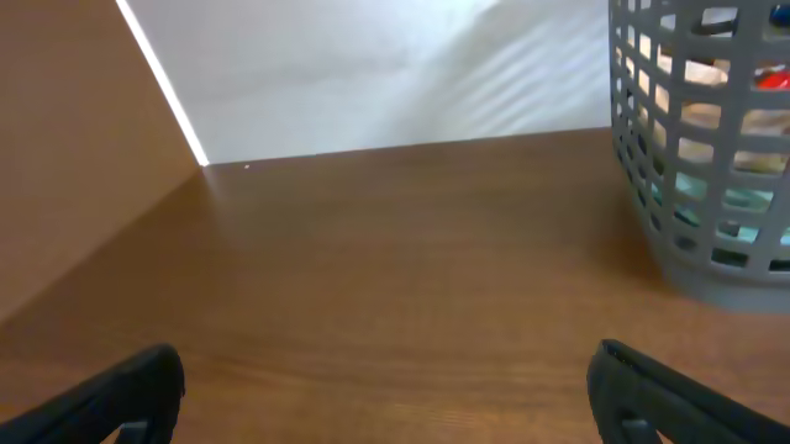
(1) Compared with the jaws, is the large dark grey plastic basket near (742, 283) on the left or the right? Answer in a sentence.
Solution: To bring the tool in line with the large dark grey plastic basket near (742, 283), nudge it right.
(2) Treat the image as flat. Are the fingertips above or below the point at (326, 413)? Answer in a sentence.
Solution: The fingertips appear above the point at (326, 413) in the image.
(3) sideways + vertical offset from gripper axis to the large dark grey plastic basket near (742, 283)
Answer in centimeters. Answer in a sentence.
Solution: In the tool frame, pointing the fingers straight at the large dark grey plastic basket near (742, 283) calls for a shift of 22.3 cm to the right and 7.5 cm down.
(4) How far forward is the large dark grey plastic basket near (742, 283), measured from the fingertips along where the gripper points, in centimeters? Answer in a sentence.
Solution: Along the gripper's pointing direction, the large dark grey plastic basket near (742, 283) lies ahead of the fingertips by 14.3 cm.
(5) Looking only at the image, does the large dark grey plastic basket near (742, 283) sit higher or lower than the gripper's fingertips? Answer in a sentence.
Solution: In the image, the large dark grey plastic basket near (742, 283) appears higher than the gripper's fingertips.
